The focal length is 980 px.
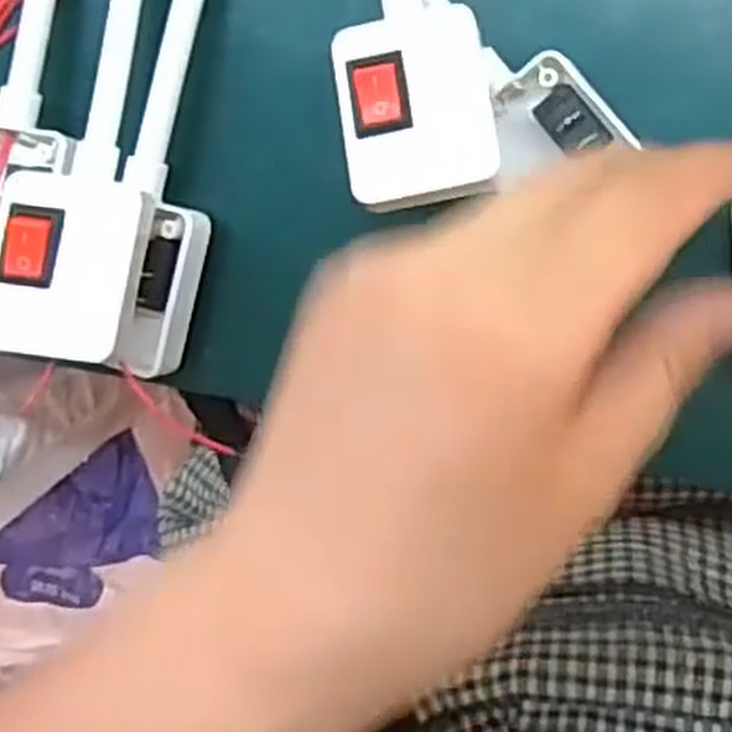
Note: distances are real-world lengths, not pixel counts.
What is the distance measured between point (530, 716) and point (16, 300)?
18.9cm

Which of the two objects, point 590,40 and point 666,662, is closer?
point 590,40

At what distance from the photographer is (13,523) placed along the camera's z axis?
0.599 m

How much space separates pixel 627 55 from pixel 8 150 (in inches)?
6.98

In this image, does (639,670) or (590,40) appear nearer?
(590,40)

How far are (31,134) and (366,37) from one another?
103 mm

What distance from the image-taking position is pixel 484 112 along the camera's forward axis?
0.762 ft

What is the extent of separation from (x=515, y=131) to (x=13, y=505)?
435 mm

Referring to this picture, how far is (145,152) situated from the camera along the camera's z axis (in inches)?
10.80

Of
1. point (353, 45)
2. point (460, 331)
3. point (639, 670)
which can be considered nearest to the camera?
point (460, 331)

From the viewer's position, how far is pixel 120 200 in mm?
270

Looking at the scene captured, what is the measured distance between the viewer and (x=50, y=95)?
0.287 meters

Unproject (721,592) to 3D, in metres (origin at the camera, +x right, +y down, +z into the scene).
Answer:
(0.122, 0.076, 0.340)

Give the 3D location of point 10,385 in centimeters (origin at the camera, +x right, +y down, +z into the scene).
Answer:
(-17.4, 0.6, 51.3)

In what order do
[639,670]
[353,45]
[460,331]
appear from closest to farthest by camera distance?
[460,331]
[353,45]
[639,670]

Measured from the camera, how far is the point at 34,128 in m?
0.282

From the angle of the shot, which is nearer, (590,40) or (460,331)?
(460,331)

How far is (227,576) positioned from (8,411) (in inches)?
14.10

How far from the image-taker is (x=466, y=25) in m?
0.236

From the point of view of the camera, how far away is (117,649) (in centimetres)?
21.0

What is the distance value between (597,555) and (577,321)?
201 mm

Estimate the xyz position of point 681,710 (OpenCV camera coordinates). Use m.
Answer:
(0.095, 0.101, 0.302)

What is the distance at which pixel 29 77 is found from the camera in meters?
0.282
